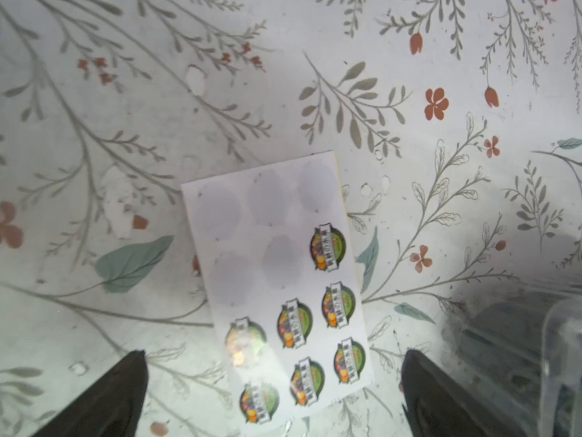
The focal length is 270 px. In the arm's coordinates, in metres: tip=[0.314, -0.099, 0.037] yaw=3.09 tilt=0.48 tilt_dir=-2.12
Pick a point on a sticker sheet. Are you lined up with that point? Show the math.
Sticker sheet: at (272, 265)
Where the gripper would land: (265, 323)
Offset right in the image ≈ 0.004 m
Offset up in the image ≈ 0.026 m
Image right, in the arm's axes = (cos(yaw), sin(yaw)) = (cos(3.09), sin(3.09)) = (-0.999, 0.052)
Image up, in the arm's axes = (-sin(yaw), cos(yaw)) = (-0.052, -0.999)
Move = offset right · image right + offset up · image up = 0.004 · (-0.999, 0.052) + 0.026 · (-0.052, -0.999) = (-0.005, -0.026) m
Target = tip + move = (0.314, -0.099) + (-0.005, -0.026) = (0.309, -0.125) m
Distance to move = √((-0.005)² + (-0.026)²) = 0.026 m
Lined up (within 0.02 m)? 0.026 ≥ 0.02, so no
